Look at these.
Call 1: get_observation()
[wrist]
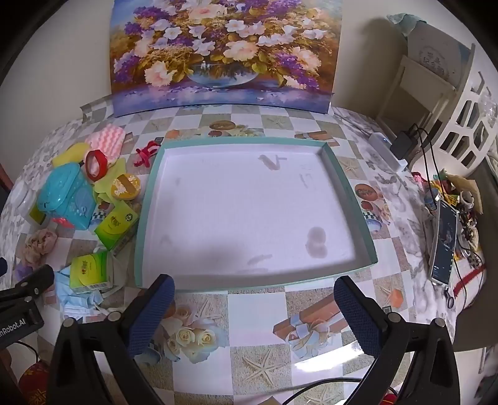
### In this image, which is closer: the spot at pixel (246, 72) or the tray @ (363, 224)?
the tray @ (363, 224)

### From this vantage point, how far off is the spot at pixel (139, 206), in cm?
24.8 cm

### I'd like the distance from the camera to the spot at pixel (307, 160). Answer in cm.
32.2 cm

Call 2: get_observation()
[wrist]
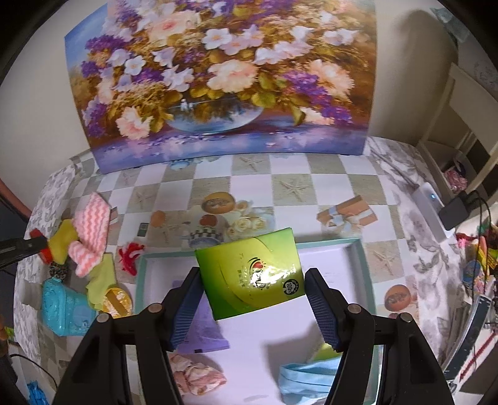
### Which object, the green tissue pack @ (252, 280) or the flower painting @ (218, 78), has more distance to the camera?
the flower painting

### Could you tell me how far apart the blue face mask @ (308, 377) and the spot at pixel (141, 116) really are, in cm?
45.3 cm

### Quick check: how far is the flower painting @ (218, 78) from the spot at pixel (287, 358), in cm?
40.0 cm

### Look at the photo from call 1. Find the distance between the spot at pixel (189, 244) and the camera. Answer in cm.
22.5 cm

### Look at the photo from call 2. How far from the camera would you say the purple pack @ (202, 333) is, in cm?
17.1 cm

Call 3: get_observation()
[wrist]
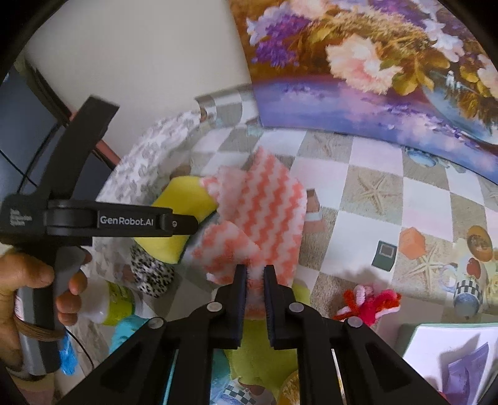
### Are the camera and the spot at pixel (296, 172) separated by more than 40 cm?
no

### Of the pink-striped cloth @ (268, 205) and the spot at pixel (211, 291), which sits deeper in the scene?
the spot at pixel (211, 291)

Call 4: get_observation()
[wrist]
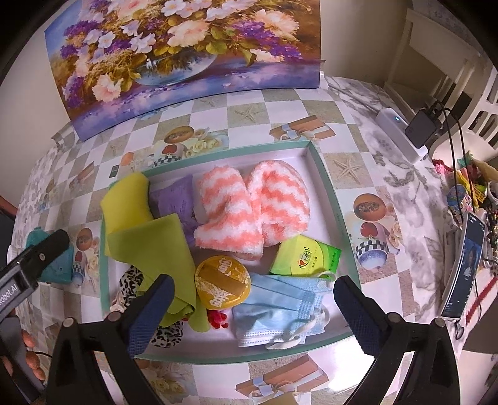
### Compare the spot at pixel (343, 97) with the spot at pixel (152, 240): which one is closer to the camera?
the spot at pixel (152, 240)

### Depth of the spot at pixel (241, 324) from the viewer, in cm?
16.7 cm

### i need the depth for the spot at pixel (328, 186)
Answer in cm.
20.6 cm

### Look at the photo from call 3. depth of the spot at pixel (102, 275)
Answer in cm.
26.3 cm

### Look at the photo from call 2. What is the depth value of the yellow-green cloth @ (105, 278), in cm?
23.1 cm

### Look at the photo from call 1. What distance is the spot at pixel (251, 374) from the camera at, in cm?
15.7 cm

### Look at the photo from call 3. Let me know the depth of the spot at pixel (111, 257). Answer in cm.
27.3 cm

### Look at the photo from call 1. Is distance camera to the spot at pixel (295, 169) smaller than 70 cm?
yes

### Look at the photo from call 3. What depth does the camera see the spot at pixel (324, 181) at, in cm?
19.3 cm

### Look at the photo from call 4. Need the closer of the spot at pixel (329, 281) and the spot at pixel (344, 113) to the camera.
the spot at pixel (329, 281)

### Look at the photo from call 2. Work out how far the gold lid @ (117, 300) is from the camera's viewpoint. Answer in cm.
20.5 cm

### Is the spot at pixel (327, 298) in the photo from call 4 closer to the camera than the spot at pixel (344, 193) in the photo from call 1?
yes

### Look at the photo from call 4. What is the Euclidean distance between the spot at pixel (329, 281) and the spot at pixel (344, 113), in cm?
29.2 cm

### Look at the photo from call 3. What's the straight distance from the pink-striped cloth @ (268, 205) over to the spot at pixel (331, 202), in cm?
7.1 cm

